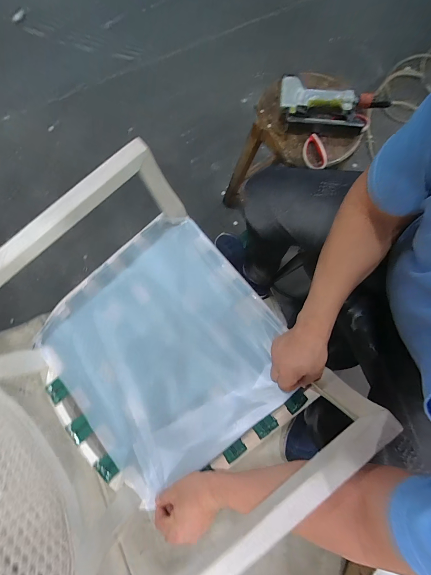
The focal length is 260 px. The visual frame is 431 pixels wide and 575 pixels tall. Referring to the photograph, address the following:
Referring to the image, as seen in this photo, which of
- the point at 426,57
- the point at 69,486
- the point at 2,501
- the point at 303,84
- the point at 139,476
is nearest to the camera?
the point at 2,501

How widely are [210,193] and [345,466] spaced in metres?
1.058

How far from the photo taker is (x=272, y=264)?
29.19 inches

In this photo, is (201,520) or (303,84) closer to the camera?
(201,520)

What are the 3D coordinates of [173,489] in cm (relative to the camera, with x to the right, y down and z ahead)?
(-7.5, 36.2, 47.0)

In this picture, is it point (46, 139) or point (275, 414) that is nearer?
point (275, 414)

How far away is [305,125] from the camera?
0.599 meters

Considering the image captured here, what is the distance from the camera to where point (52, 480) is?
0.412 meters

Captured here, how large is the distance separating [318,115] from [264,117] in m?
0.123

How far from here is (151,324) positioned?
0.560 m

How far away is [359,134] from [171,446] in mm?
796

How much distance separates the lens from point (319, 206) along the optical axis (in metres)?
0.489

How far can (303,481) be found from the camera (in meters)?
0.332

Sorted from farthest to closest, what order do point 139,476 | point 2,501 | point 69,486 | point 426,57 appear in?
point 426,57 > point 139,476 > point 69,486 > point 2,501

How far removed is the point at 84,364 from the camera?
0.549 metres

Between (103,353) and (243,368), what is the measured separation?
293 mm

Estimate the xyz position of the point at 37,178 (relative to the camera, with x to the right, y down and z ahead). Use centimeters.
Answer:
(-88.6, -54.0, 130.5)

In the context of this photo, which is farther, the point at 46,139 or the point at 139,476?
the point at 46,139

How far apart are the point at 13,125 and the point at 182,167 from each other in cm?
78.9

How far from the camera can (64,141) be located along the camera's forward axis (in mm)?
1256

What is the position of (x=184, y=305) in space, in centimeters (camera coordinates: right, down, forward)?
(-6.7, 3.8, 56.9)

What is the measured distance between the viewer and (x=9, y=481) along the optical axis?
0.369 m

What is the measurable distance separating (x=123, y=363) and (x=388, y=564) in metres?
0.481
